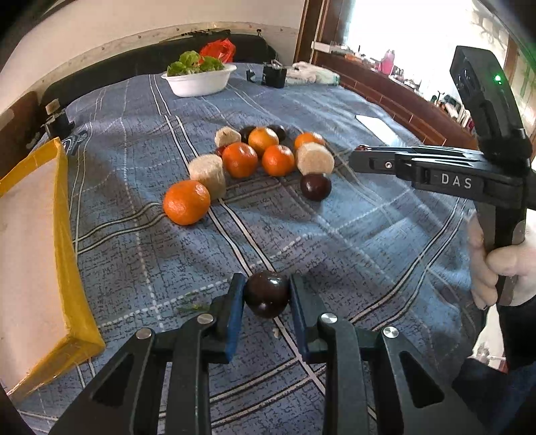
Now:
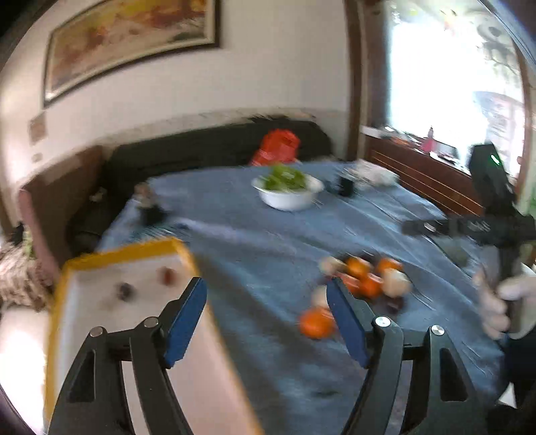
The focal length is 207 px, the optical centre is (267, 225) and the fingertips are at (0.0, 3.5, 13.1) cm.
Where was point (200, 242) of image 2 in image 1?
[92, 140]
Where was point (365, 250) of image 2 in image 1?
[278, 126]
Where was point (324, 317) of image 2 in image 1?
[197, 193]
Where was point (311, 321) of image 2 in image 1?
[176, 199]
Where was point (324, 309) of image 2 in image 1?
[199, 182]
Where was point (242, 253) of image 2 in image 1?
[131, 140]
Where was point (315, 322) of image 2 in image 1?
[182, 199]
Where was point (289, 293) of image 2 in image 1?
[166, 171]
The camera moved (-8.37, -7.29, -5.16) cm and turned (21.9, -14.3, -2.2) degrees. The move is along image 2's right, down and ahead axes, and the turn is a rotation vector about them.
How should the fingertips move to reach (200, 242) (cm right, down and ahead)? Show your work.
Match in image 1: (92, 140)
Lens distortion: too large to triangulate
Estimated depth ≈ 36.2 cm
Right of the camera ≈ -12.1 cm
Down from the camera ≈ 3.2 cm
Offset = (right, down, depth) − fingertips = (-12.1, 3.2, 36.2) − (0.0, 3.5, 13.1) = (-12.1, -0.3, 23.1) cm
Would the fingertips close on that exact spot? no
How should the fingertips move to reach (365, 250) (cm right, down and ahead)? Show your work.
Match in image 1: (278, 126)
Lens distortion: too large to triangulate
Estimated depth ≈ 32.6 cm
Right of the camera ≈ 16.9 cm
Down from the camera ≈ 4.4 cm
Offset = (right, down, depth) − fingertips = (16.9, 4.4, 32.6) − (0.0, 3.5, 13.1) = (16.9, 0.9, 19.5) cm
Would the fingertips close on that exact spot? no
